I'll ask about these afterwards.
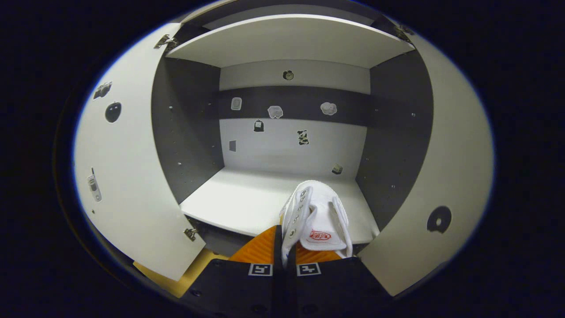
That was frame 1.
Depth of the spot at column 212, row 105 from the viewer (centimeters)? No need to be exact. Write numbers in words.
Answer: Thirty-nine centimetres
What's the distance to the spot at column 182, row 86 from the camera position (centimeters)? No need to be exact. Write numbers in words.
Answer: Twenty-four centimetres
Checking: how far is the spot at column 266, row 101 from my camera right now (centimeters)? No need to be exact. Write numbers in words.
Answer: Forty centimetres
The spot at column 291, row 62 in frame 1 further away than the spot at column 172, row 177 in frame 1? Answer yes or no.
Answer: Yes
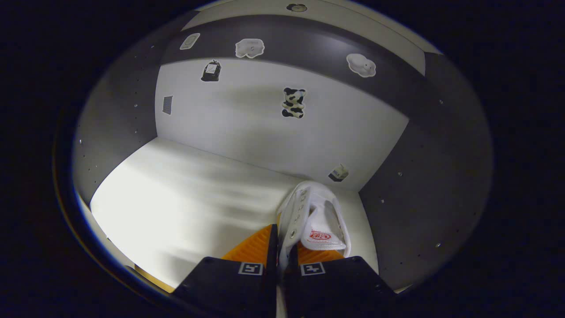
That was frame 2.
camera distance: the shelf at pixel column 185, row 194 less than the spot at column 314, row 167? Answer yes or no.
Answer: Yes
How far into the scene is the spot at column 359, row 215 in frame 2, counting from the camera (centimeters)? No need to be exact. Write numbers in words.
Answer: Twenty-two centimetres
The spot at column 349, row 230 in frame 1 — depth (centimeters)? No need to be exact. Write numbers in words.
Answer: Twenty-four centimetres
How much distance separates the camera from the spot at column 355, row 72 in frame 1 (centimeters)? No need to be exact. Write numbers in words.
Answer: Thirty-one centimetres
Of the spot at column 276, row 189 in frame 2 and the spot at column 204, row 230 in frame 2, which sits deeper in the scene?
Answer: The spot at column 276, row 189 in frame 2
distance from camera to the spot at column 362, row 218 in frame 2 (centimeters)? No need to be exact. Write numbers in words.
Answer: Twenty-one centimetres
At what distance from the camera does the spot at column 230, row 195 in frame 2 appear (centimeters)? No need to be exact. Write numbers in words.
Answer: Nineteen centimetres
